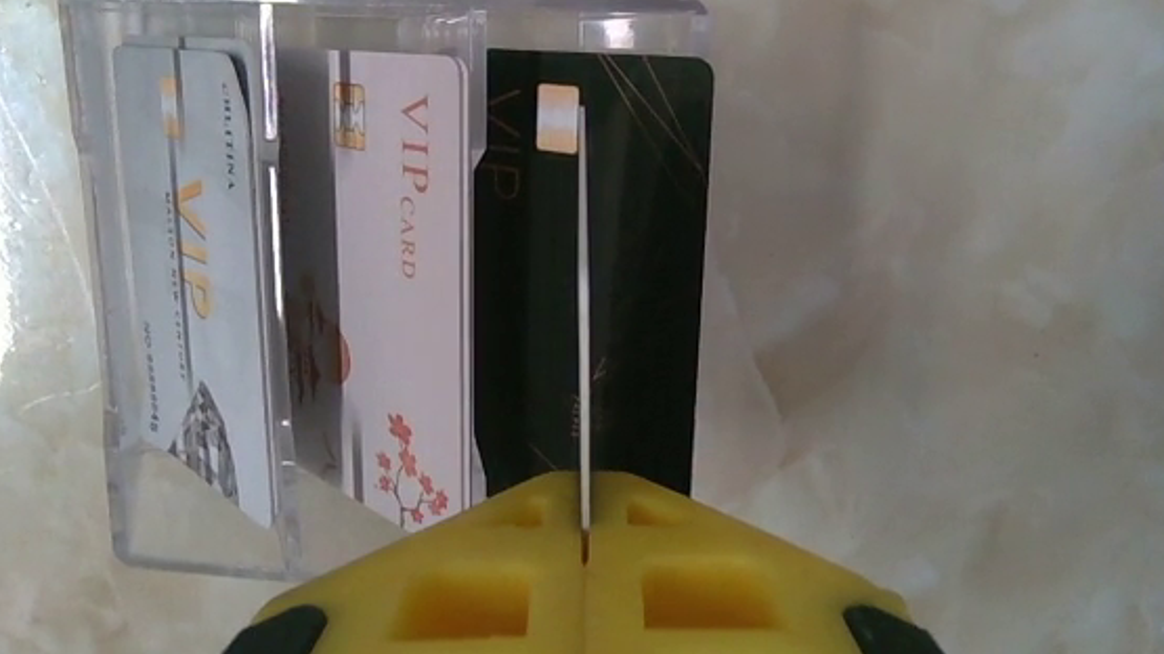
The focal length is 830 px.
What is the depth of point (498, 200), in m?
0.145
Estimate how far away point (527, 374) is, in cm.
14.7
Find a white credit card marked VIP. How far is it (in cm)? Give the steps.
Location: (198, 311)
Edges: (179, 51), (212, 486)
Size in pixels = √((212 − 179)² + (486 − 51)²) = 436 px
Real size ≈ 8.5 cm
Distance = focal length × real size / size in pixels = 830 × 8.5 / 436 = 16.2 cm
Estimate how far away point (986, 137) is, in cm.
19.4
